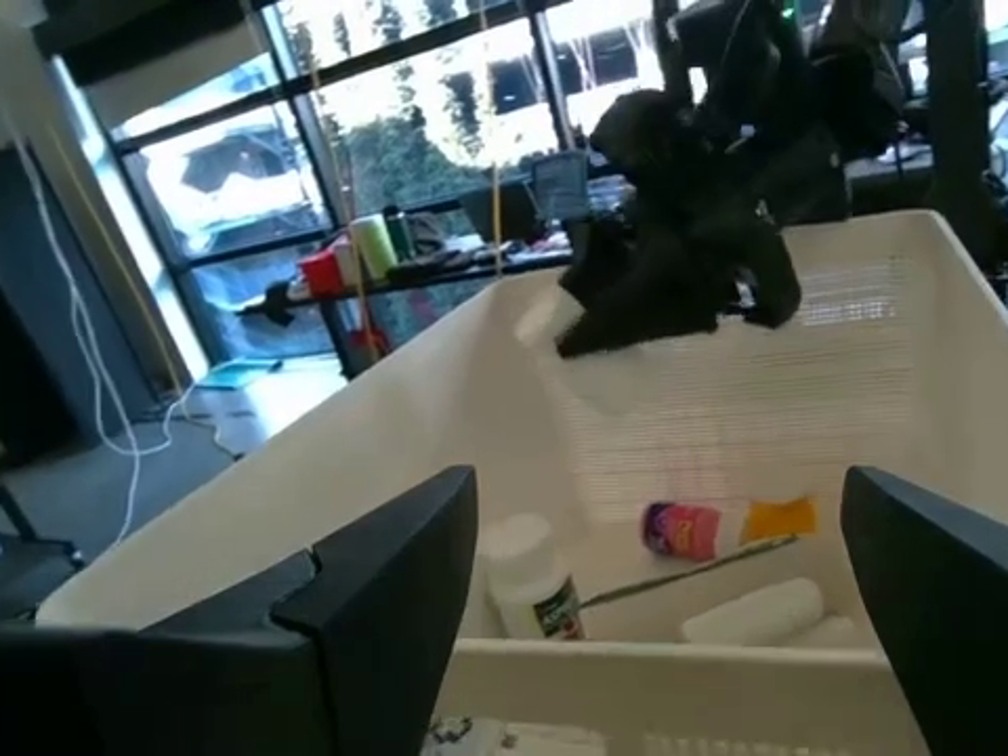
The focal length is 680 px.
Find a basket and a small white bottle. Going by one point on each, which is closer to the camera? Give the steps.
Basket: at (725, 418), depth ≈ 48.3 cm
Small white bottle: at (528, 576), depth ≈ 35.5 cm
Comparison: 35.5 < 48.3
Closer to the camera: small white bottle
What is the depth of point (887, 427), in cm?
43.9
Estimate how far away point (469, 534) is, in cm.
10.2
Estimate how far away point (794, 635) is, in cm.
37.2
